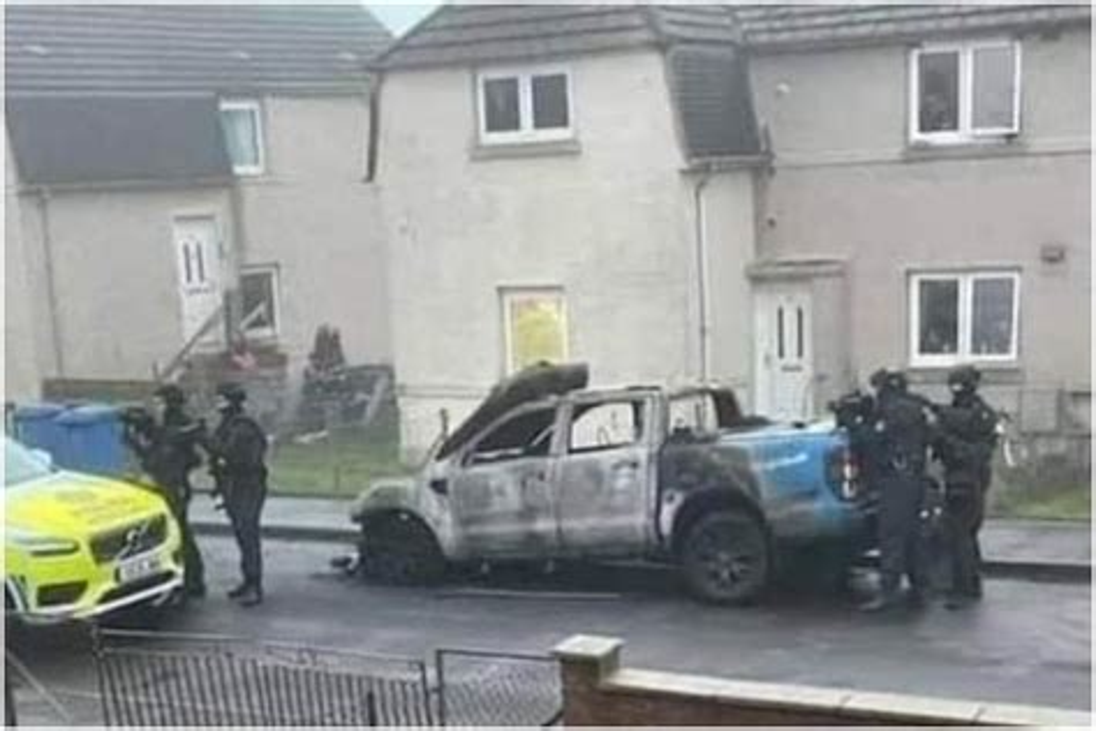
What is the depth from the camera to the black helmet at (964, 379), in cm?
1207.8
